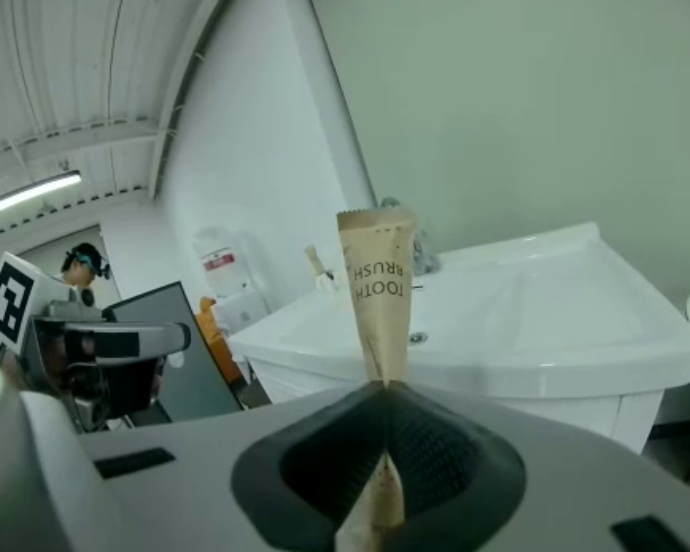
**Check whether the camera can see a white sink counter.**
Yes.

